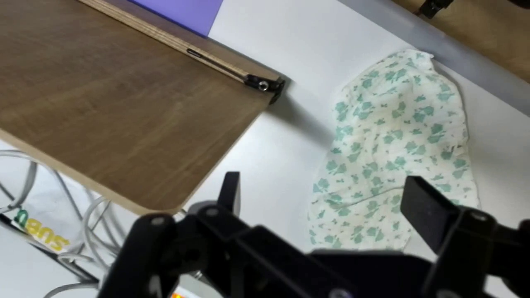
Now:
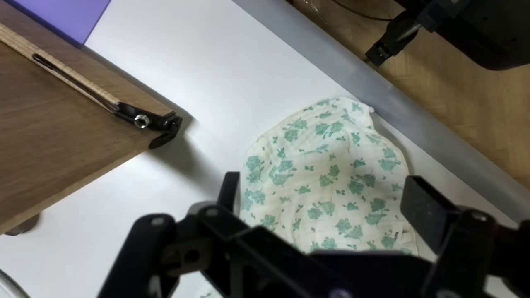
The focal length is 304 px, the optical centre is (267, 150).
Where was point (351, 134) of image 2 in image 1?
[413, 77]
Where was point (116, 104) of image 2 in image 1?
[245, 76]
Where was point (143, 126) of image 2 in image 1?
[265, 89]
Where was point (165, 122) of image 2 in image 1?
[277, 85]
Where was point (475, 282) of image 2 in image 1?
on the gripper
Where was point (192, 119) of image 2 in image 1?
[290, 81]
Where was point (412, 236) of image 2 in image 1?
[465, 149]
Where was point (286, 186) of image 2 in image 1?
[368, 120]
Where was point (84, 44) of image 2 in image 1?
[208, 35]
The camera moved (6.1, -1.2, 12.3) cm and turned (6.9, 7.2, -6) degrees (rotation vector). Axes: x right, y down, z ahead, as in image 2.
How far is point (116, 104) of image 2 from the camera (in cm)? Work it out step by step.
Same point in image 1: (245, 76)
Lens distortion: small
Without the rotation = (245, 76) rotated by (-6.9, -7.2, 6) degrees = (213, 109)
Parallax in x = 213 - 116 = 97 px
Pixels from centre = 213 - 267 = -54 px
Depth = (focal length · move right - pixels from centre · move ahead) / parallax = (304 · 6.1 - (-54) · 12.3) / 97 = (1854.4 - (-664.2)) / 97 = 2518.6 / 97 = 26.0 cm
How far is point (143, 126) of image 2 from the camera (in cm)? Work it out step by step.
Same point in image 1: (265, 89)
Lens distortion: small
Without the rotation = (265, 89) rotated by (-6.9, -7.2, 6) degrees = (231, 124)
Parallax in x = 231 - 143 = 88 px
Pixels from centre = 231 - 267 = -36 px
Depth = (focal length · move right - pixels from centre · move ahead) / parallax = (304 · 6.1 - (-36) · 12.3) / 88 = (1854.4 - (-442.8)) / 88 = 2297.2 / 88 = 26.1 cm
